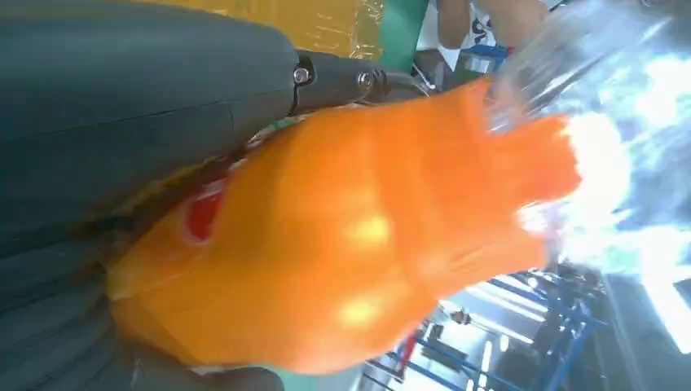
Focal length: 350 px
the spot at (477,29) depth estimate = 95 centimeters.
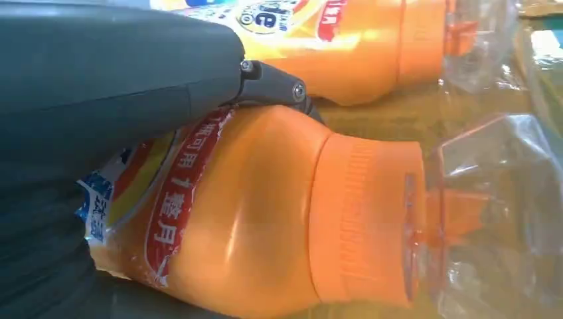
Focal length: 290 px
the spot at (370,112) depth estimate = 23 centimeters.
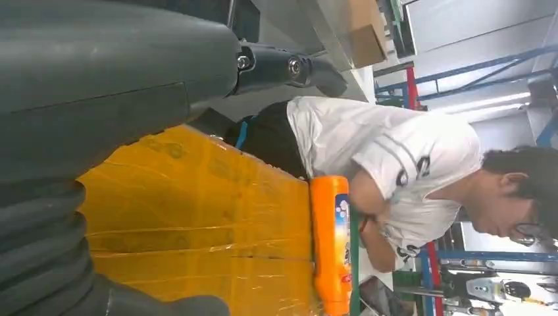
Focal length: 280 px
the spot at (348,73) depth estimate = 115 centimeters.
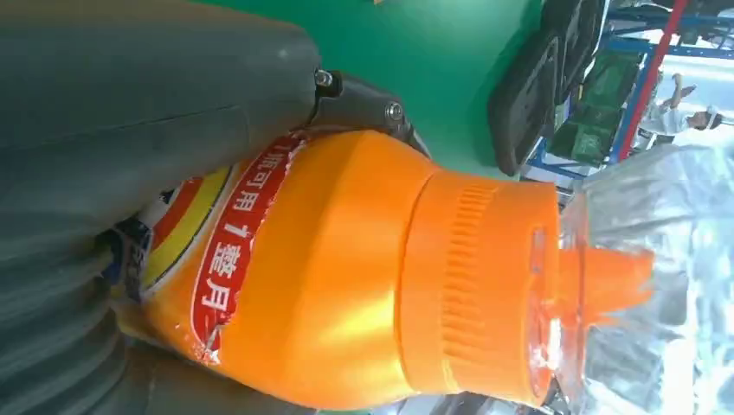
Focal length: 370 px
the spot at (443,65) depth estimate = 53 centimeters.
